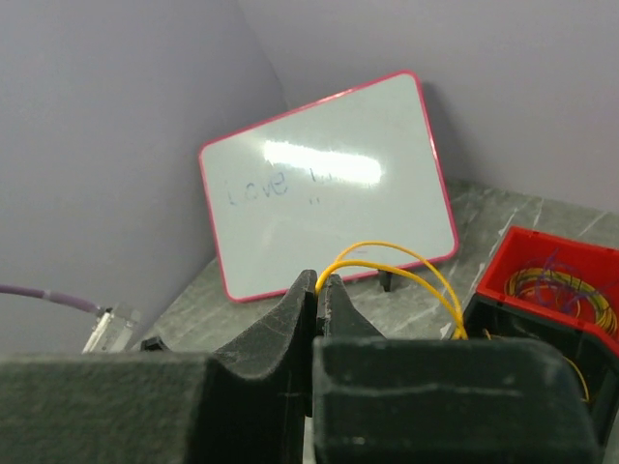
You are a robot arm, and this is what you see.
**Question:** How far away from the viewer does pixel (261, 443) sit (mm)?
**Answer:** 55 mm

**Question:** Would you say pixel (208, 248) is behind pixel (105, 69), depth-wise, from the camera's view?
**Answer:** Yes

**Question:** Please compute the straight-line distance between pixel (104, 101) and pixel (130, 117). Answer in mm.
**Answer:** 45 mm

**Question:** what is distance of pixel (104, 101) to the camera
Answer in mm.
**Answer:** 690 mm

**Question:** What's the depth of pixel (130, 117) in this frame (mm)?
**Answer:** 723 mm

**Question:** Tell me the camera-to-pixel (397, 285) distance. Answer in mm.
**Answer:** 671 mm

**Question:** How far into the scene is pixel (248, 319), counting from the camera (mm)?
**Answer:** 754 mm

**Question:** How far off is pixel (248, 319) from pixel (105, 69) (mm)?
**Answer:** 470 mm

